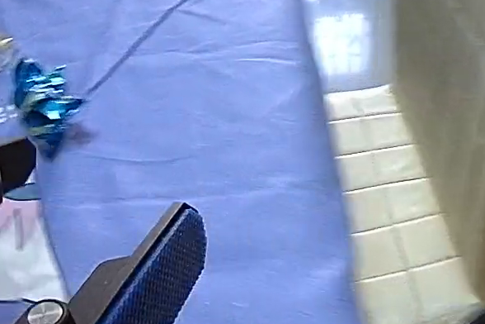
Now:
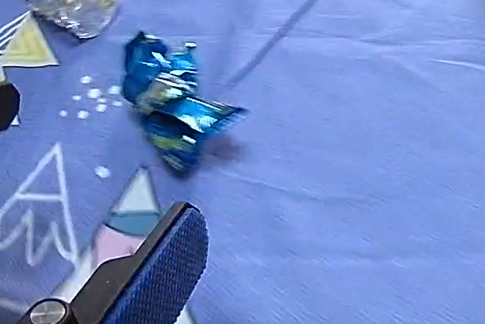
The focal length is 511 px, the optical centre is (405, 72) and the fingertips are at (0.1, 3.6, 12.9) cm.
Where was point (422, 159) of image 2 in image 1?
[217, 130]
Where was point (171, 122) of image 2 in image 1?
[40, 116]
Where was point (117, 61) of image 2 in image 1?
[14, 87]
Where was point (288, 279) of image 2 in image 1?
[118, 218]
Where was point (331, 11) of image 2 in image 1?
[166, 34]
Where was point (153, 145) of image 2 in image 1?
[32, 136]
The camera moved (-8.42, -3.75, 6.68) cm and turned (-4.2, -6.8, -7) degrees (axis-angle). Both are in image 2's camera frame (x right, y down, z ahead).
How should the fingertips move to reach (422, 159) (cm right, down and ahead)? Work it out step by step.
Same point in image 1: (217, 130)
Lens distortion: too large to triangulate
Depth by eye ≈ 22.4 cm
Right of the camera = (x − centre x) × depth ÷ focal length = (422 − 405) × 22.4 ÷ 511 = 0.7 cm
Down from the camera = (y − centre y) × depth ÷ focal length = (159 − 72) × 22.4 ÷ 511 = 3.8 cm
From the fingertips = (right, down, depth) − fingertips = (0.7, 3.8, 22.4) − (0.1, 3.6, 12.9) = (0.6, 0.2, 9.5) cm
Between the fingers? no
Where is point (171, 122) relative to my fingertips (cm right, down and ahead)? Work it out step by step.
Same point in image 1: (40, 116)
Lens distortion: large, but it has little effect on this depth
Without the rotation = (40, 116) rotated by (4.2, 6.8, 7) degrees = (125, 39)
Parallax in y = 39 − 122 = -83 px
Pixels from centre = 39 − 72 = -33 px
Depth = (focal length × move down − pixels from centre × move ahead) ÷ parallax = (511 × (-3.75) − (-33) × 6.68) ÷ (-83) = (-1916.25 − (-220.44)) ÷ (-83) = -1695.81 ÷ (-83) = 20.4 cm
Right of the camera ≈ -10.2 cm
Down from the camera ≈ 2.2 cm
From the fingertips = (right, down, depth) − fingertips = (-10.2, 2.2, 20.4) − (0.1, 3.6, 12.9) = (-10.3, -1.4, 7.5) cm
Between the fingers? no
